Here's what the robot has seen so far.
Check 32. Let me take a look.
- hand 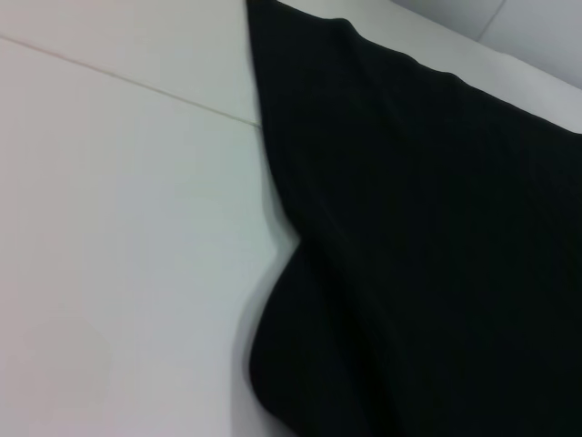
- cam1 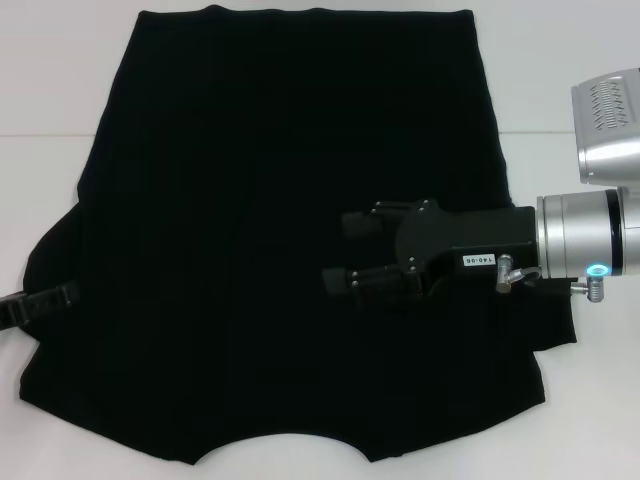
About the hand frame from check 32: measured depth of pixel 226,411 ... 21.2 cm
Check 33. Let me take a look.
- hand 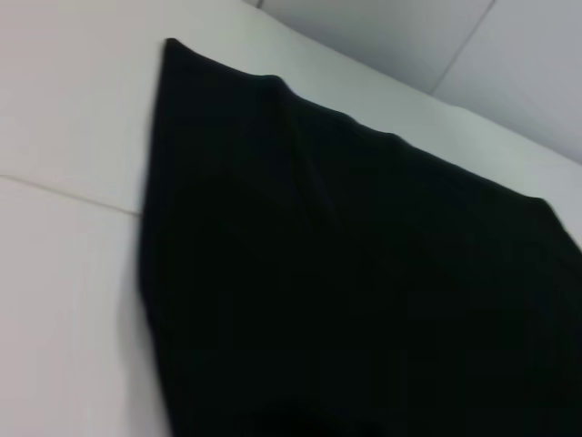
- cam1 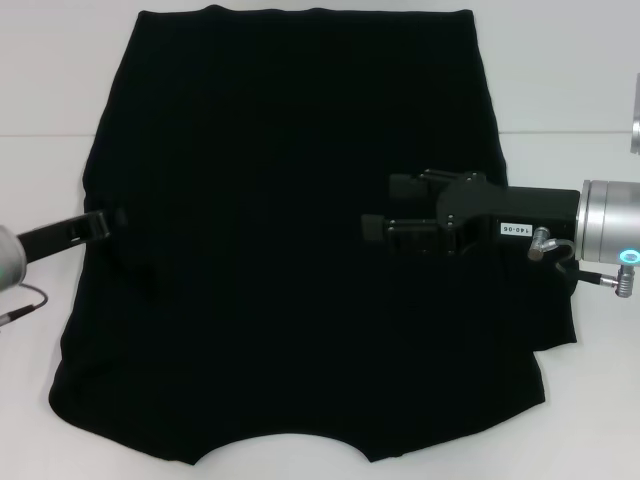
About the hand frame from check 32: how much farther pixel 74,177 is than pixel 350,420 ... 3.9 cm
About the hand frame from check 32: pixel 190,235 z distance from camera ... 27.6 cm
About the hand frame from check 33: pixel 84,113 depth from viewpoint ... 38.1 cm
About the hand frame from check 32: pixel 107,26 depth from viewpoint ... 39.9 cm
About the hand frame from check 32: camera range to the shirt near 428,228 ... 38.3 cm
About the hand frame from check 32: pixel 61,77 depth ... 32.9 cm
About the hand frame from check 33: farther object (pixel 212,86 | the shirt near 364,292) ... pixel 212,86
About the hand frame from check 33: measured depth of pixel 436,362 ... 34.9 cm
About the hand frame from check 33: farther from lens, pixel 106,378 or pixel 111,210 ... pixel 111,210
